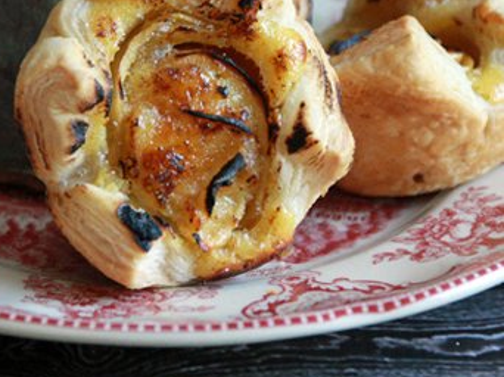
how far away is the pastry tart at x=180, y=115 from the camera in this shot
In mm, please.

Depth: 480mm.

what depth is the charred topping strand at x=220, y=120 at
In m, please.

Depth: 0.479m.

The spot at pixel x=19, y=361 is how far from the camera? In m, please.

0.481m from the camera.

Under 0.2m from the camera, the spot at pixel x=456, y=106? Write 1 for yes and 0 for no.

0

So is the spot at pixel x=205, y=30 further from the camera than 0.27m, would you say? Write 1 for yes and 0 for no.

1

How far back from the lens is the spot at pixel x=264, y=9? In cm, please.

Around 48.1cm.

